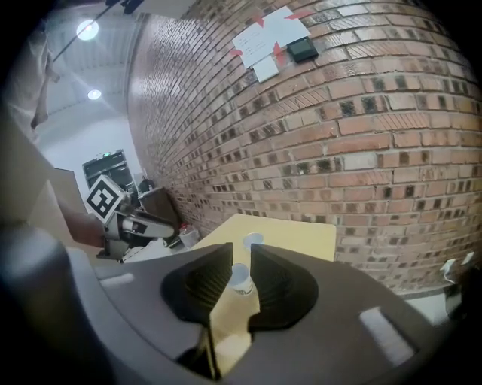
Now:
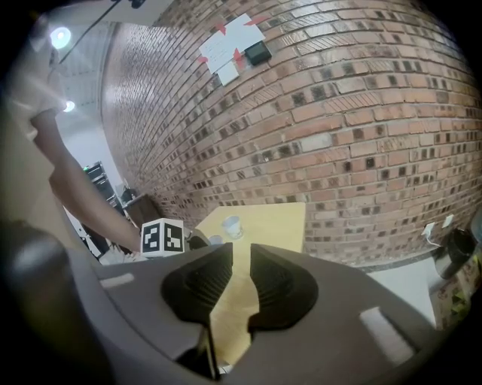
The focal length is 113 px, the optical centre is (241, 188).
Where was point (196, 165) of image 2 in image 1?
[219, 167]
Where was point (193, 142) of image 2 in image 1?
[218, 142]
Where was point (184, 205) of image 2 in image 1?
[199, 205]
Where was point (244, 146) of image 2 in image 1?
[277, 153]
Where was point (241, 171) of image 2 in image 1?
[268, 181]
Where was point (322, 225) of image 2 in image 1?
[347, 251]
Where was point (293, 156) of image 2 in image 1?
[332, 173]
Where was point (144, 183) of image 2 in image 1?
[163, 176]
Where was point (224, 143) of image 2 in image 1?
[254, 148]
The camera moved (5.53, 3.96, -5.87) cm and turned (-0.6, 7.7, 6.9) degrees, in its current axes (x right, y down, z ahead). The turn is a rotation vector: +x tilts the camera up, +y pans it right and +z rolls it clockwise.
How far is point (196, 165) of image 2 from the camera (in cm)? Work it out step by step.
In image 1: (219, 167)
Lens distortion: small
With the camera's turn undone = (219, 167) rotated by (0.6, -7.7, -6.9) degrees = (200, 169)
Disparity in x = 200 − 196 = 4 px, too small to triangulate
Estimated depth ≈ 74.8 cm
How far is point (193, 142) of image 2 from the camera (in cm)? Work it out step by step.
In image 1: (218, 142)
Lens distortion: small
With the camera's turn undone = (218, 142) rotated by (0.6, -7.7, -6.9) degrees = (196, 143)
Disparity in x = 196 − 193 = 3 px, too small to triangulate
Estimated depth ≈ 66.6 cm
